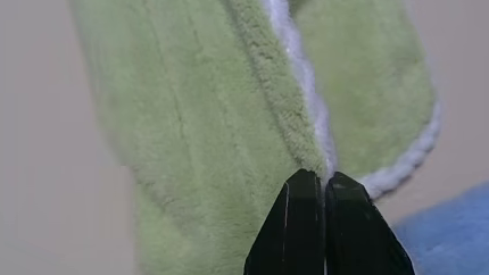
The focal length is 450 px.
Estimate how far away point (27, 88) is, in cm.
16.9
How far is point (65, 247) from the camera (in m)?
0.158
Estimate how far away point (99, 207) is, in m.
0.164
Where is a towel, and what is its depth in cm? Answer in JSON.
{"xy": [251, 46], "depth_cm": 15.5}
